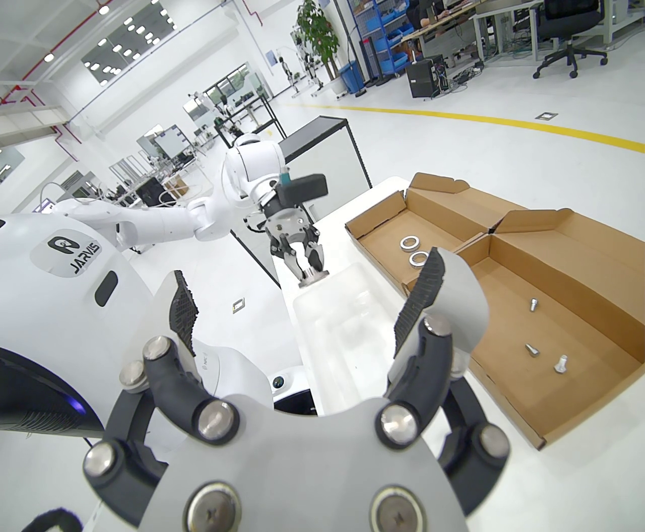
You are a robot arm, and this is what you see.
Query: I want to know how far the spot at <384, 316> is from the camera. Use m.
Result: 0.561 metres
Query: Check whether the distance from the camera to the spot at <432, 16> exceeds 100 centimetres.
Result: yes
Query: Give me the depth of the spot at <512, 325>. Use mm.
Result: 422 millimetres
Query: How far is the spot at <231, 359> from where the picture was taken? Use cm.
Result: 54.4 centimetres
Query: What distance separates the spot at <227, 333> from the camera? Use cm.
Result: 190.7 centimetres
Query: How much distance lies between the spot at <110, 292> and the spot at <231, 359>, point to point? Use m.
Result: 0.286 metres
